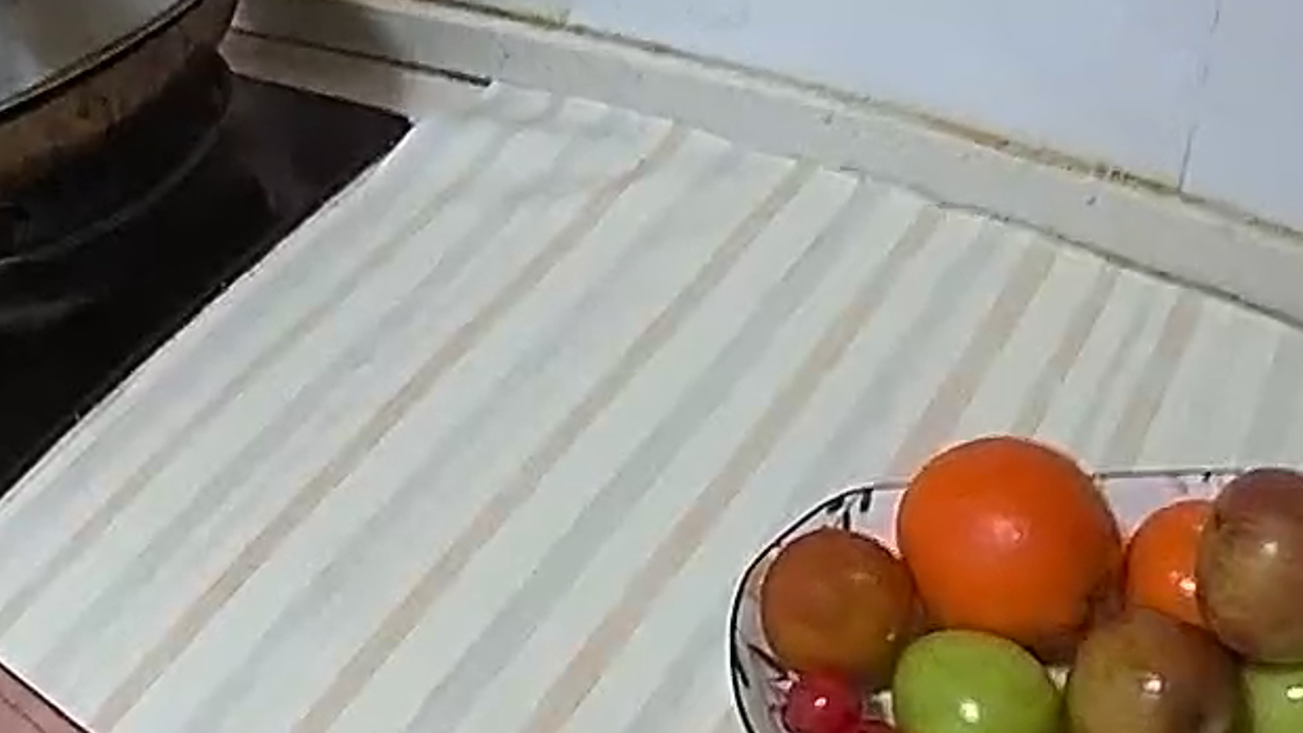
Query: Which direction, left or right, would you tug the green apple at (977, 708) to get it nearer the middle of the image?
Result: left
Query: Is the green apple closer to the image's left edge than to its right edge?
Result: no
